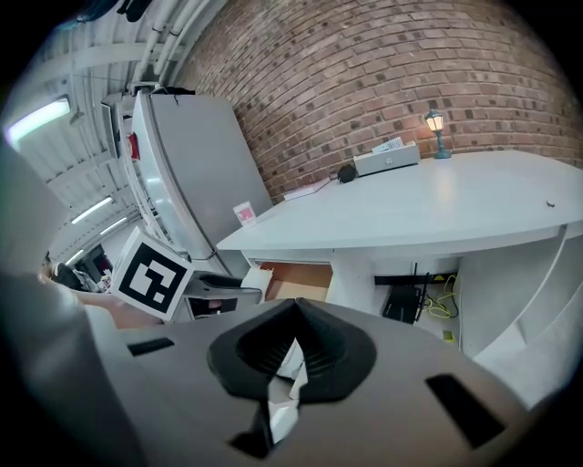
Question: If I'm looking through this camera, how far away is the surface at (x=387, y=179)?
Answer: 33.2 centimeters.

Question: The surface at (x=351, y=129) vs the surface at (x=383, y=127): is the first one farther from the camera?
Answer: Yes.

Question: Which is closer to the camera if you compare the surface at (x=233, y=325) and the surface at (x=224, y=247)?
Answer: The surface at (x=233, y=325).

Question: camera to the surface at (x=316, y=127) distance pls
Answer: 59.8 centimeters.

